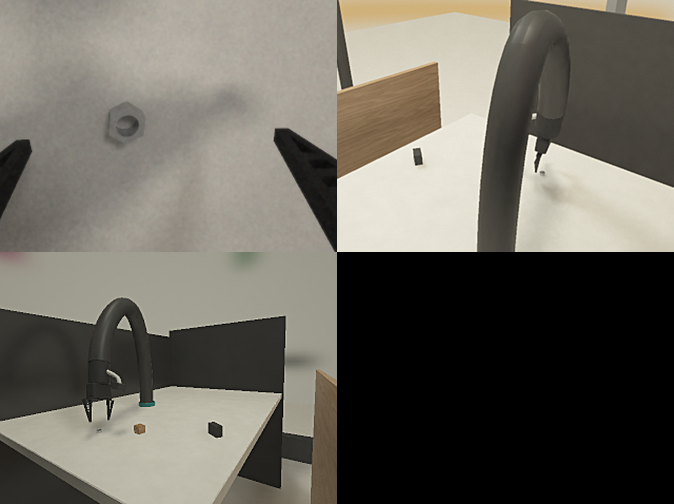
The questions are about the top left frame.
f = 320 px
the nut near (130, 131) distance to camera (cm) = 15.6
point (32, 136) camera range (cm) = 14.8
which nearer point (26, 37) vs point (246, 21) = point (26, 37)
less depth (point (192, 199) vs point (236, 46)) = point (236, 46)
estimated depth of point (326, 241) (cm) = 23.5
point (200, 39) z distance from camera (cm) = 15.0
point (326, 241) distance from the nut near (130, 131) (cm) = 16.4
